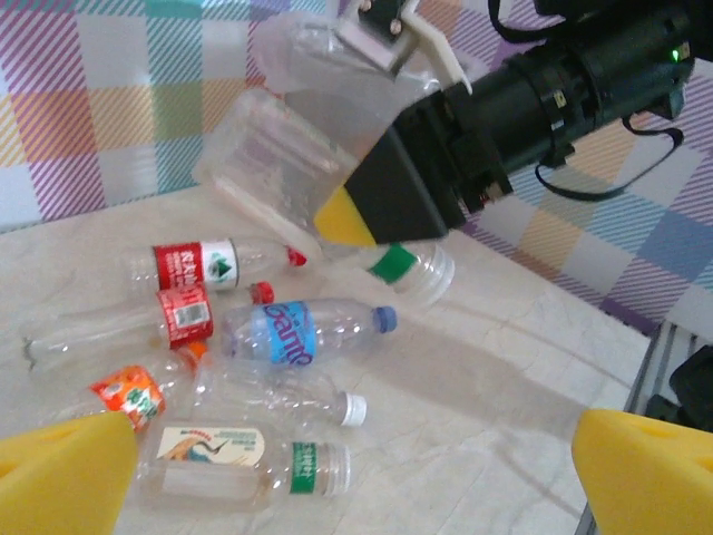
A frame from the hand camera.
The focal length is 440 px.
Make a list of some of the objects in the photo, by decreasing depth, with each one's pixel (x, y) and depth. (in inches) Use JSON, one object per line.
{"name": "checkered cloth", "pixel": [104, 103], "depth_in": 23.4}
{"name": "clear plastic bottle", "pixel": [232, 263], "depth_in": 20.6}
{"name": "clear plastic bottle", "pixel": [294, 332], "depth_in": 17.2}
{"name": "clear plastic bottle", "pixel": [175, 318], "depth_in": 17.1}
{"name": "clear plastic bottle", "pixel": [305, 397], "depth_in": 17.0}
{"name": "clear plastic bottle", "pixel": [147, 386], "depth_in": 14.5}
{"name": "clear plastic bottle", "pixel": [194, 465], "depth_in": 12.6}

